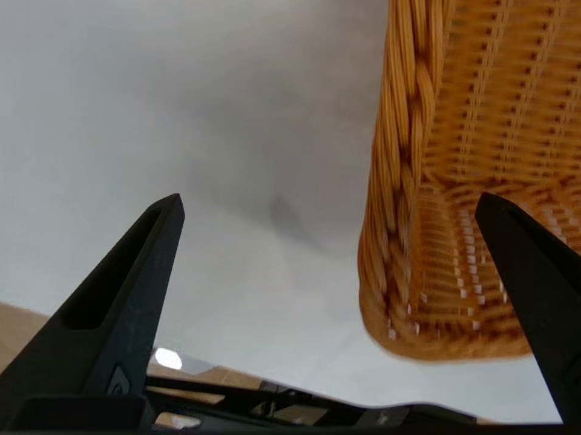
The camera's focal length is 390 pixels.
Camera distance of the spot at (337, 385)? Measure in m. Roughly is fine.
0.28 m

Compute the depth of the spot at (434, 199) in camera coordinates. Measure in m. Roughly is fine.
0.19 m

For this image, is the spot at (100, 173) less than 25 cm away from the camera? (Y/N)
Y

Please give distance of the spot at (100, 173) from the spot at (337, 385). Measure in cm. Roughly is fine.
21 cm

